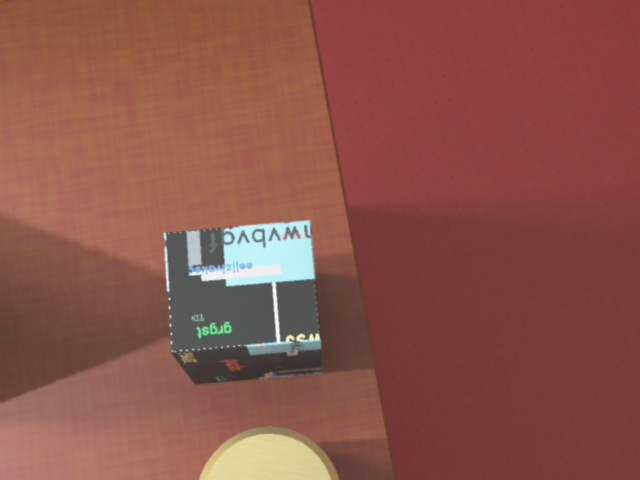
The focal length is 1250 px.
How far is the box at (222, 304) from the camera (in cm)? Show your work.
Real size ≈ 7.5 cm
Edge pixels: (169, 309), (316, 297)
Apparent size = √((316 − 169)² + (309 − 297)²) = 147 px
Distance from the camera = focal length × real size ÷ apparent size = 1250 × 7.5 ÷ 147 = 63.8 cm
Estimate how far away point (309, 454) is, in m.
0.635
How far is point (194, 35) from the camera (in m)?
0.809
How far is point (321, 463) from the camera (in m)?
0.634
